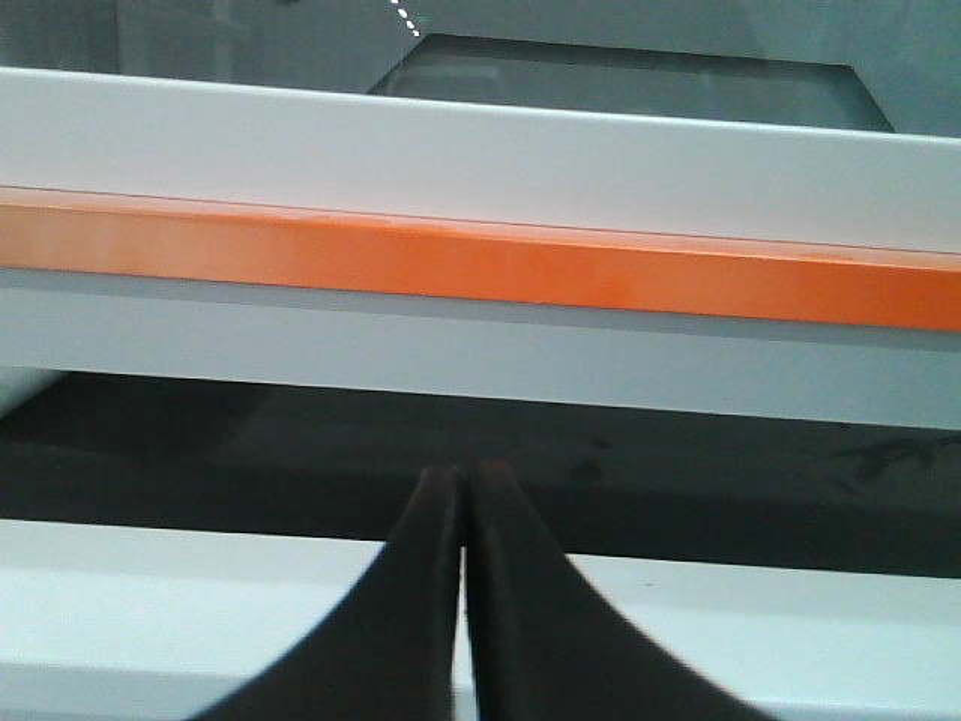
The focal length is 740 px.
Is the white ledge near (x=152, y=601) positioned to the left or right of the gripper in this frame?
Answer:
left
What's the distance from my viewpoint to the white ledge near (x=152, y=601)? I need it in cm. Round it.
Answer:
25
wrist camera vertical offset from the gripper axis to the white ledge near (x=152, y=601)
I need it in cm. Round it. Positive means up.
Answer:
-10
